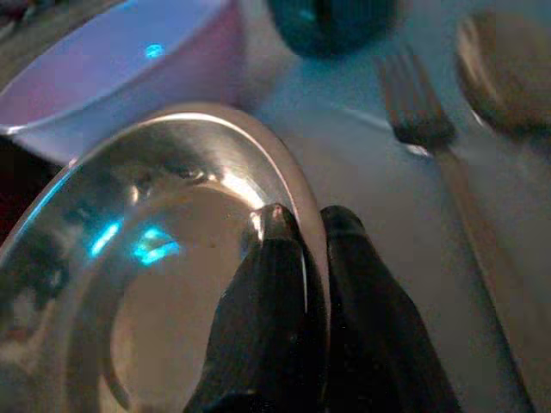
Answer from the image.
[INFO] depth at point (294, 233): 8.0 cm.
[INFO] depth at point (274, 95): 19.3 cm.
[INFO] depth at point (160, 312): 13.5 cm.
[INFO] depth at point (273, 186): 10.5 cm.
